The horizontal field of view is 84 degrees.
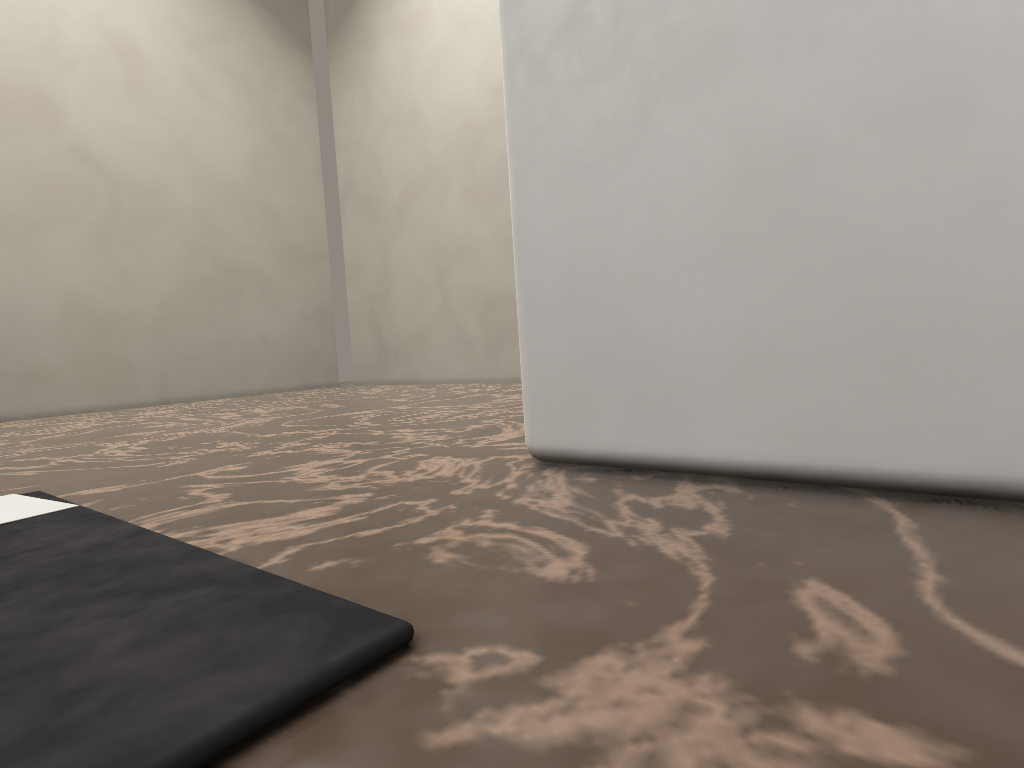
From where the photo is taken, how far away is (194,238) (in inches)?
112.39

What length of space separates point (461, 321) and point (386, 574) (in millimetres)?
2546

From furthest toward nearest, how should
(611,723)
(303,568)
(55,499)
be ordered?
1. (55,499)
2. (303,568)
3. (611,723)

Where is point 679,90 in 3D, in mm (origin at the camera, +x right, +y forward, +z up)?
(183, 625, 321)

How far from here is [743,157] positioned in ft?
1.938

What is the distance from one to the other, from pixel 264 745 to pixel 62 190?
3.003 m

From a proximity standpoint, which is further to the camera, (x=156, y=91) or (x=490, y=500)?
(x=156, y=91)

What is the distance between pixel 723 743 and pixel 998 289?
0.465 m

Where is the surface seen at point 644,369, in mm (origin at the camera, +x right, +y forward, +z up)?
(157, 678, 17)

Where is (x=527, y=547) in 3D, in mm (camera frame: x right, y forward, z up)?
(13, 469, -134)

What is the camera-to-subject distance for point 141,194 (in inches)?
105.11

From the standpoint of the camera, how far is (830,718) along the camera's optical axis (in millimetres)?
240

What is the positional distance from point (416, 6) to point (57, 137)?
69.57 inches

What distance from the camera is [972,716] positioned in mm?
236

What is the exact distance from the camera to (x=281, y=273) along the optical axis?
126.93 inches

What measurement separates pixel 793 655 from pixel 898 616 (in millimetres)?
82

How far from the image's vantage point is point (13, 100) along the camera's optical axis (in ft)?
7.572

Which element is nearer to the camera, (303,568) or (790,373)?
(303,568)

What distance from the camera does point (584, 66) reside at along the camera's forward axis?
2.267 ft

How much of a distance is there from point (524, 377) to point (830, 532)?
428mm

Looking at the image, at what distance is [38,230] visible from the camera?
2.366 m

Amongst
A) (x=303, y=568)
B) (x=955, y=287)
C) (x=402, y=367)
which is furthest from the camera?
(x=402, y=367)
